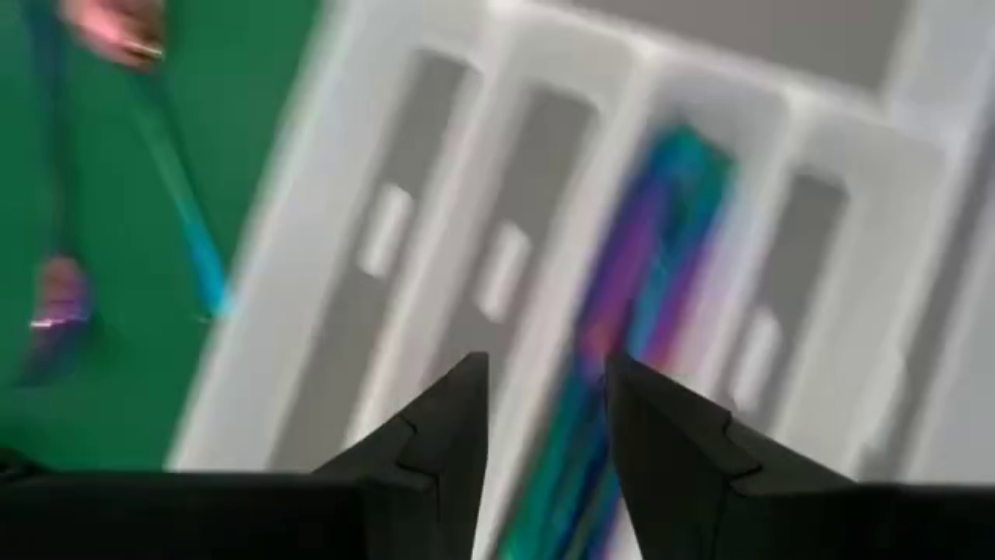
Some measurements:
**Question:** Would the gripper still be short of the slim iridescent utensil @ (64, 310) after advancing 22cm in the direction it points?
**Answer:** No.

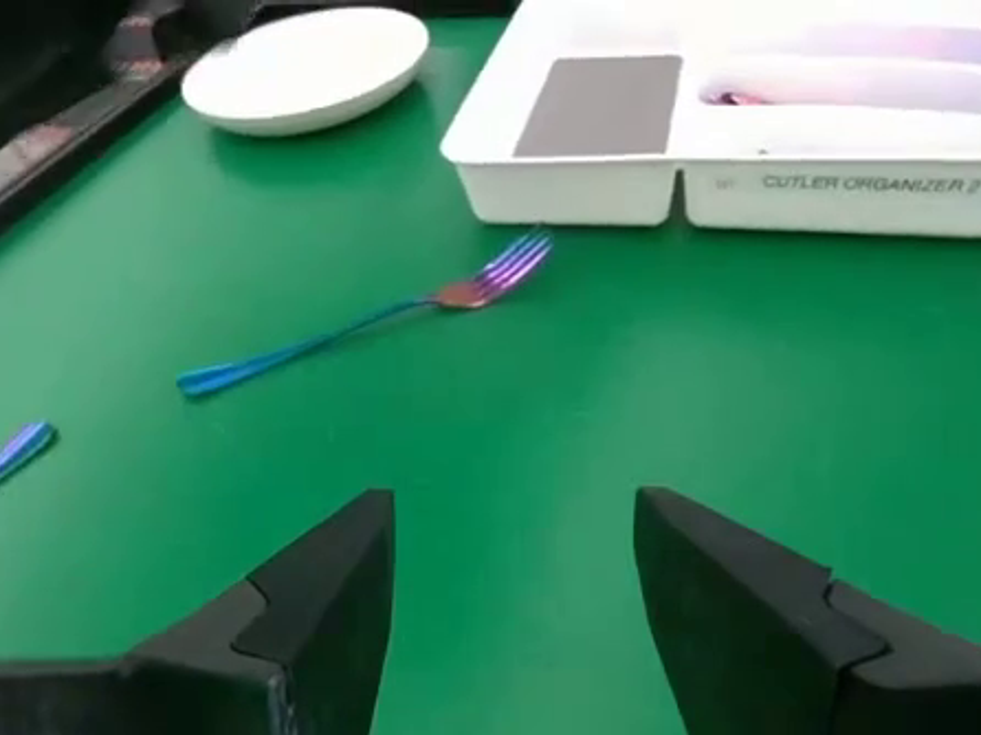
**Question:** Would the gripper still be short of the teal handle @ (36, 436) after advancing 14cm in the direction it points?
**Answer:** Yes.

